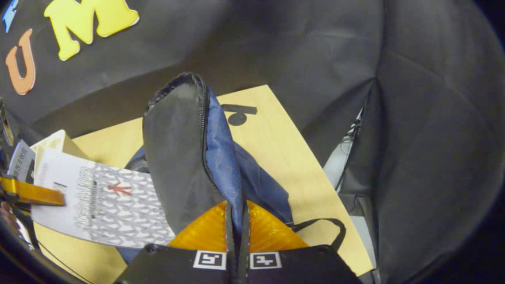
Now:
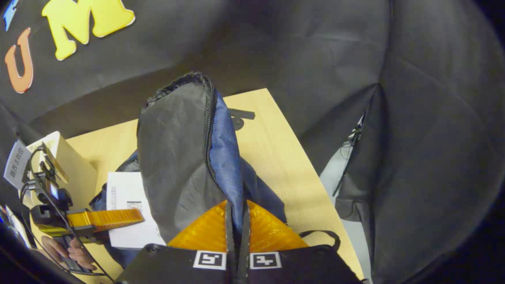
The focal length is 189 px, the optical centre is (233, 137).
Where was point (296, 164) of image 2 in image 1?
[299, 158]
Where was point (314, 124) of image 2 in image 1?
[315, 119]
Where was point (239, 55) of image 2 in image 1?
[240, 53]
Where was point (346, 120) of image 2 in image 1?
[345, 115]
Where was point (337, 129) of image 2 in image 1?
[337, 124]
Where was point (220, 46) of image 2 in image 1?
[222, 45]
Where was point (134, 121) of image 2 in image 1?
[139, 120]
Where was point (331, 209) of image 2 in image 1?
[335, 197]
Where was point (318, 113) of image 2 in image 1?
[317, 108]
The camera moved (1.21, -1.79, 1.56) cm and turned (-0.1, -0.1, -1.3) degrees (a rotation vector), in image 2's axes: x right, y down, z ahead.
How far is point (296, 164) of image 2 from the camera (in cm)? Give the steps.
Match in image 1: (299, 158)
Lens distortion: small
Corrected for the turn = (299, 158) rotated by (0.1, 0.1, 1.3) degrees = (299, 159)
Shift in y = 159 - 164 = -5 px, too small to triangulate
Depth: about 40.8 cm
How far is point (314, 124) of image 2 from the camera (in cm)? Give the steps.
Match in image 1: (315, 119)
Lens distortion: too large to triangulate
Depth: about 71.1 cm
